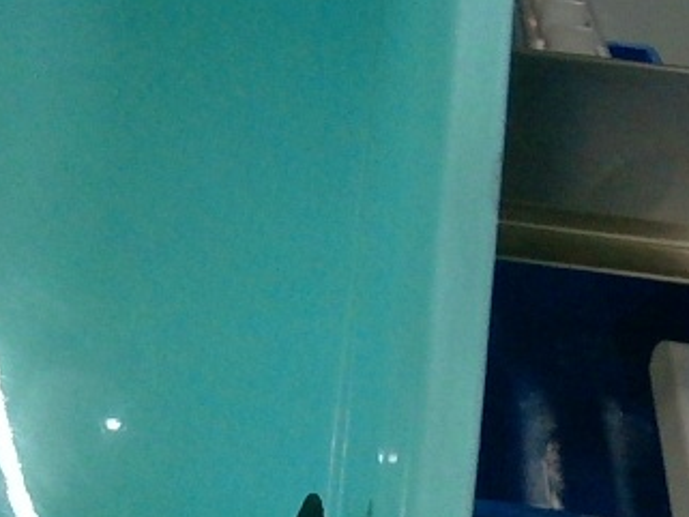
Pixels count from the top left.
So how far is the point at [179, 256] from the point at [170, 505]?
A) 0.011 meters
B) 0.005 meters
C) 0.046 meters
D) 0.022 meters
C
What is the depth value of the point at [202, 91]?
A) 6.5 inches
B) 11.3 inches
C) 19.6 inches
A
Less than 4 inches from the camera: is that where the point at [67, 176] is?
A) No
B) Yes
A
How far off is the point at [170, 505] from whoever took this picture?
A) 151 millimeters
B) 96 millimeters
A
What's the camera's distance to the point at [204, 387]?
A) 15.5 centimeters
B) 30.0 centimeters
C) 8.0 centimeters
A
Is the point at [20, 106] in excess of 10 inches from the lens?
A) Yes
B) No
B
